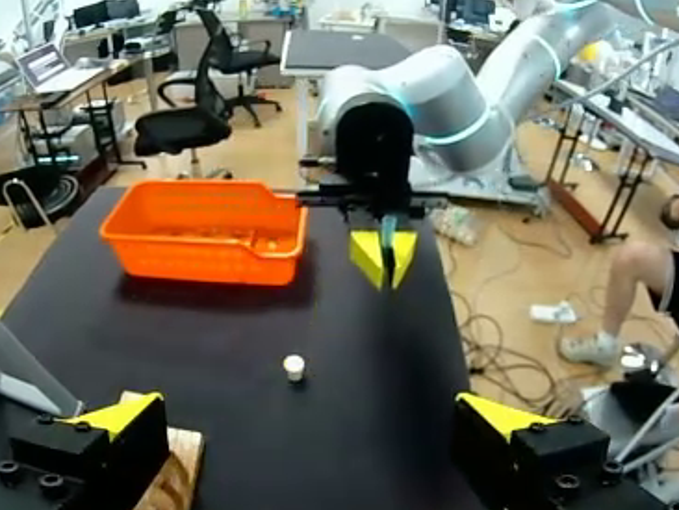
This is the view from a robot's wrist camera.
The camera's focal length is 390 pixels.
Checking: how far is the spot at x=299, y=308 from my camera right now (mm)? 531
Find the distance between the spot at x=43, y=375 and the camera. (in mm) 316
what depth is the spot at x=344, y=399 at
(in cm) 43.0
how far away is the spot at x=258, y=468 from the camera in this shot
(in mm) 357
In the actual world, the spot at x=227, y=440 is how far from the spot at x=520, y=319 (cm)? 148.4
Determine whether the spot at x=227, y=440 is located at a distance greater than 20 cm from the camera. Yes
